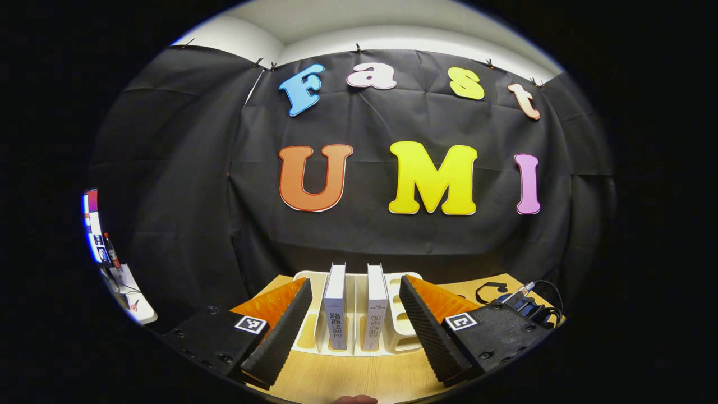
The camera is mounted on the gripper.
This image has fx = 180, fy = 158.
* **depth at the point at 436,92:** 20.7 in
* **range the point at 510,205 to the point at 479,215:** 6.8 in
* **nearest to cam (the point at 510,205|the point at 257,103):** The point at 510,205
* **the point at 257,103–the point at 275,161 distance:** 14.6 in
